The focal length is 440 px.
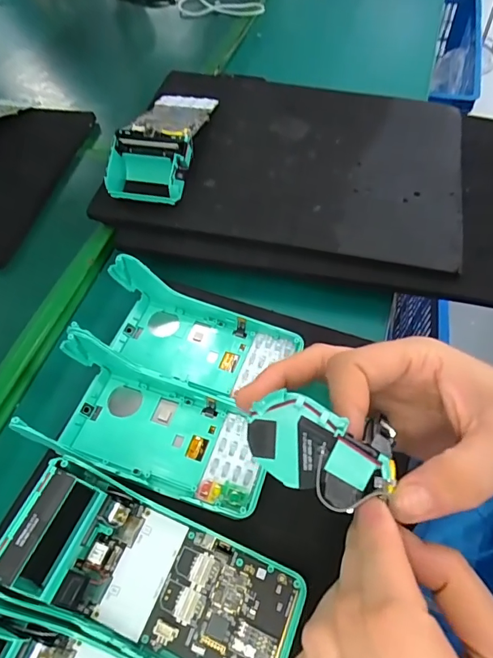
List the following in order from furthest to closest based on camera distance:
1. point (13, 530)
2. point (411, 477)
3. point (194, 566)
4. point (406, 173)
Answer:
point (406, 173) → point (194, 566) → point (13, 530) → point (411, 477)

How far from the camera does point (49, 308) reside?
400 millimetres

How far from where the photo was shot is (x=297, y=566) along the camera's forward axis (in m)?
0.266

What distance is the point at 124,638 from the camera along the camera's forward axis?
25.3 cm

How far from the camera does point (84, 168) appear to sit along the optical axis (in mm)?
512

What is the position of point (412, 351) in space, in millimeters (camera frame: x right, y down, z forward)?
(79, 11, 206)

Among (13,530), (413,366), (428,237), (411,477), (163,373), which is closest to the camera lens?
(411,477)

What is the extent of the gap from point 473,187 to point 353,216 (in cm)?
14.3

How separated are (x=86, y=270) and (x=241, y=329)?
0.537 feet

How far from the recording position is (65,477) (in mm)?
254

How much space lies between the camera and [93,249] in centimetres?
42.6

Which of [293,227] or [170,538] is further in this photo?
[293,227]

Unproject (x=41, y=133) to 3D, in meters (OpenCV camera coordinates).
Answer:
(-0.243, -0.232, 0.515)

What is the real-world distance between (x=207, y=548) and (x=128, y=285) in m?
0.218

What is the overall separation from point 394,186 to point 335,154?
7.1cm

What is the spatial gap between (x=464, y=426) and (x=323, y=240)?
229 mm

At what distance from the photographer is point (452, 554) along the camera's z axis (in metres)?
0.174

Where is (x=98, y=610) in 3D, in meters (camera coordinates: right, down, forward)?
(-0.089, 0.170, 0.263)

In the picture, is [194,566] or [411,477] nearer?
[411,477]

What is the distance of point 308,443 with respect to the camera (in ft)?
0.606

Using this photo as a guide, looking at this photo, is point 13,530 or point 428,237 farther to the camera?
point 428,237

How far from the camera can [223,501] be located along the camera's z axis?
0.962 feet

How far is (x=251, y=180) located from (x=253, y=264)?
0.310 ft
